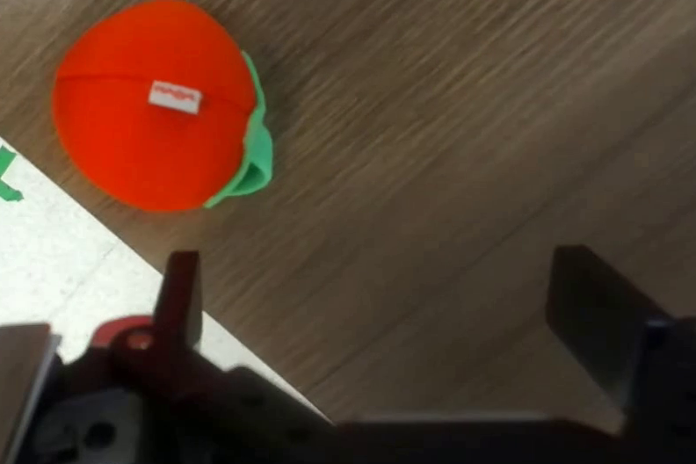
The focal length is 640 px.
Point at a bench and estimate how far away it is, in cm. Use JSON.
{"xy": [453, 106], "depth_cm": 19.4}
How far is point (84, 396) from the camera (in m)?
0.10
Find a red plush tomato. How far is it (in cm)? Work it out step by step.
Position in the image: (147, 131)
Edges: (126, 9), (192, 209)
Size in pixels = sqrt((192 - 126)**2 + (209 - 9)**2) = 211 px
Actual size ~ 5.1 cm
Depth = focal length * actual size / size in pixels = 640 * 5.1 / 211 = 15.5 cm
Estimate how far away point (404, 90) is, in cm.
19.2
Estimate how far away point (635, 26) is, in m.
0.18
